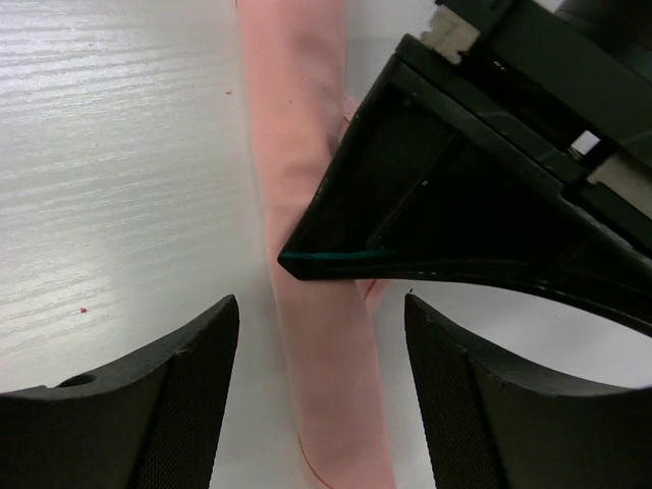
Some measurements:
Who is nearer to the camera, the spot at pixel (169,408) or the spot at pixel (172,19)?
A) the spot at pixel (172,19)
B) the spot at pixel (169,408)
B)
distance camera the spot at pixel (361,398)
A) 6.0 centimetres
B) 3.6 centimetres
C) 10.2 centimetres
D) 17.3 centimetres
D)
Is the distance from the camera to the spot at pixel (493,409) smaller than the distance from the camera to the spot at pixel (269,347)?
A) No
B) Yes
B)
